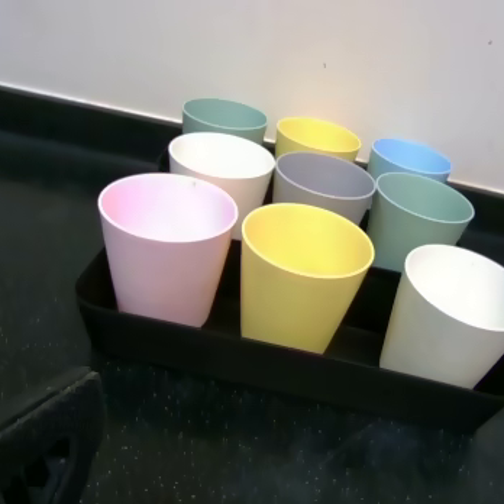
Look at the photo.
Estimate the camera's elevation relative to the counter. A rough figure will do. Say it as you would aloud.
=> Twenty-two centimetres
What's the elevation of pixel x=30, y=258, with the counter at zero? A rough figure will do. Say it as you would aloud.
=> Zero centimetres
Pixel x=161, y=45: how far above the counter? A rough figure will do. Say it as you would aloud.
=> Twelve centimetres
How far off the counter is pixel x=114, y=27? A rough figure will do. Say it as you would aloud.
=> Thirteen centimetres
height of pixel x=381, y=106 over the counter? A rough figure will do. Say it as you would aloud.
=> Eleven centimetres
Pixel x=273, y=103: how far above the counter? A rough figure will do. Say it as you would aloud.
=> Nine centimetres
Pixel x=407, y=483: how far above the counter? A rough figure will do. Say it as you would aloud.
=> Zero centimetres
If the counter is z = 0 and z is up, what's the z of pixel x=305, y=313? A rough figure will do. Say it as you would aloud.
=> Six centimetres
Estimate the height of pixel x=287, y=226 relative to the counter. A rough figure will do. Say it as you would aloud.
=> Eight centimetres
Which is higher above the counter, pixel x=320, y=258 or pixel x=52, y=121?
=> Pixel x=320, y=258
